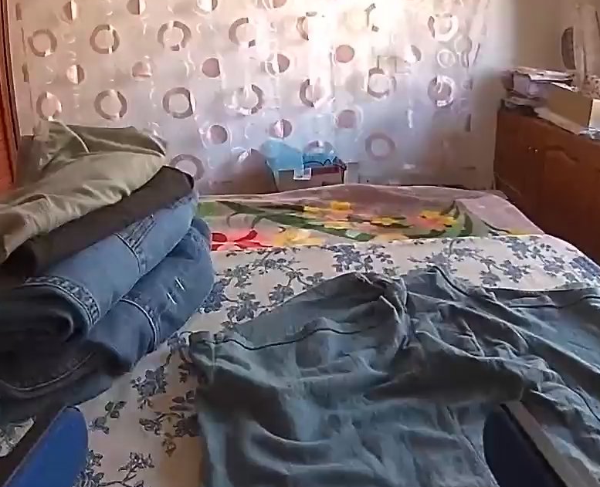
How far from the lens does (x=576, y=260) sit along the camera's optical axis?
0.526 meters

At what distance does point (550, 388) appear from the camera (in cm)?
31.1

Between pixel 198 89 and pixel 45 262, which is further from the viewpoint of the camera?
pixel 198 89

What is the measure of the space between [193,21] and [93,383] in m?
1.995

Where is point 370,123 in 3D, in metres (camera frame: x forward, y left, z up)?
(2.224, -0.336, 0.578)

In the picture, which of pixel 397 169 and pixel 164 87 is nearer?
pixel 164 87

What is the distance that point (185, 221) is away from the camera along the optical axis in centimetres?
44.6

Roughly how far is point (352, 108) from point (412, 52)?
403 millimetres

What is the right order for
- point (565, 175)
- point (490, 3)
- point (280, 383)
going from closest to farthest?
point (280, 383) < point (565, 175) < point (490, 3)

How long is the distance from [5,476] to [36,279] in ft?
0.744

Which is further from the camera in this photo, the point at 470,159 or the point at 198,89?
the point at 470,159

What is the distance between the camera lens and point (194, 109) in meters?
2.109

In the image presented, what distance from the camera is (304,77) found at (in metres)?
2.126

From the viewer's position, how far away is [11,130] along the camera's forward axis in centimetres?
116.4

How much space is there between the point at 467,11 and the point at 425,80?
16.89 inches

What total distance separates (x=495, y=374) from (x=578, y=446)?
84 mm

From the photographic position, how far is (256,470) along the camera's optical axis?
255 mm

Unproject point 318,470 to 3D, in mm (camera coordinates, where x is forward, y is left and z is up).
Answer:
(256, -12, -132)

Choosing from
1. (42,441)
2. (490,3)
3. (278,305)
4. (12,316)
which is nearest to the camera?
(42,441)

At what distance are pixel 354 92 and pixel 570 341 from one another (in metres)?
1.968

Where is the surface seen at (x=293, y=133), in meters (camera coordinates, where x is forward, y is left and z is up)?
(2.215, 0.027, 0.517)

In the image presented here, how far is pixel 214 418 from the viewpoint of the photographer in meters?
0.295

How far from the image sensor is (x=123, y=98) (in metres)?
2.042
